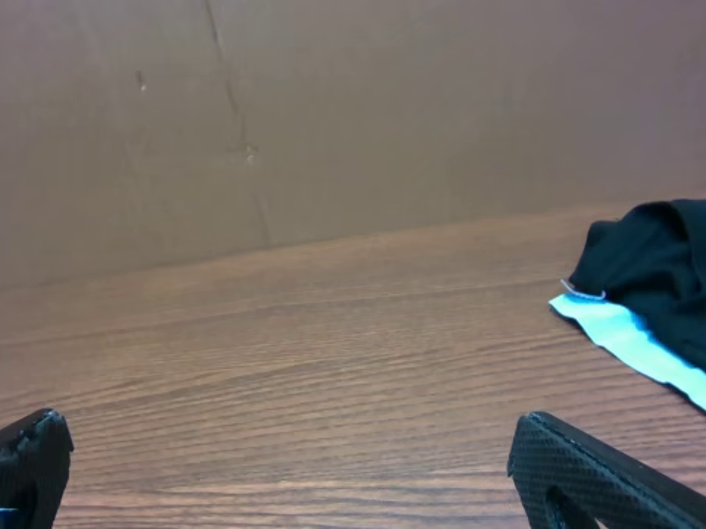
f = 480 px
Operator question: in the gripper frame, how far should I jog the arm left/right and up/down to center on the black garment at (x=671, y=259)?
right 28.5 cm; down 7.4 cm
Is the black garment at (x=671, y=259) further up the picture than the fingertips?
yes
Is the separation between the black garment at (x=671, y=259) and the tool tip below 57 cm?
yes
